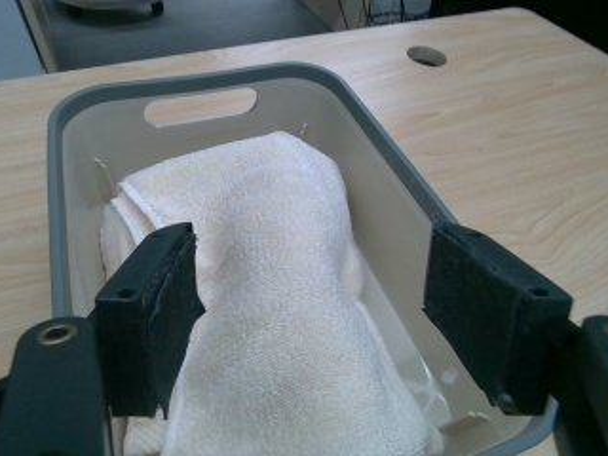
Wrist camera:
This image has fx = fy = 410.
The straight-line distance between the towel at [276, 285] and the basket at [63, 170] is 6 inches.
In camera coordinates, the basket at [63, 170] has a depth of 9 inches.
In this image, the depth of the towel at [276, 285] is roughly 7 inches.
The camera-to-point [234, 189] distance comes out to 9 inches.
